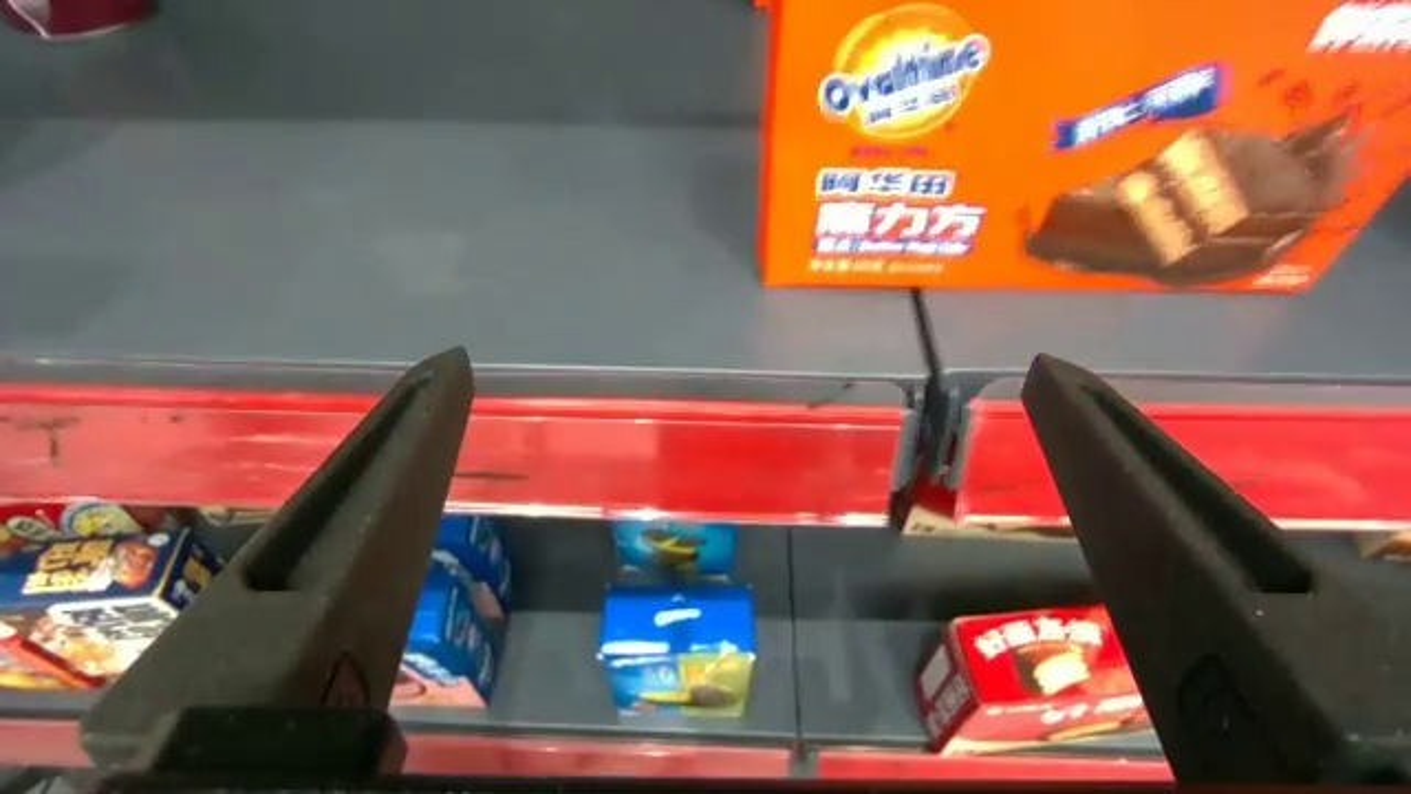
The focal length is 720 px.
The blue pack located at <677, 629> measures ninety-nine millimetres across.
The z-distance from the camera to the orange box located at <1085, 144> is one hundred ninety-four millimetres.
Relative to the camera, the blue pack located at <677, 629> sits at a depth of four hundred seventy-one millimetres.
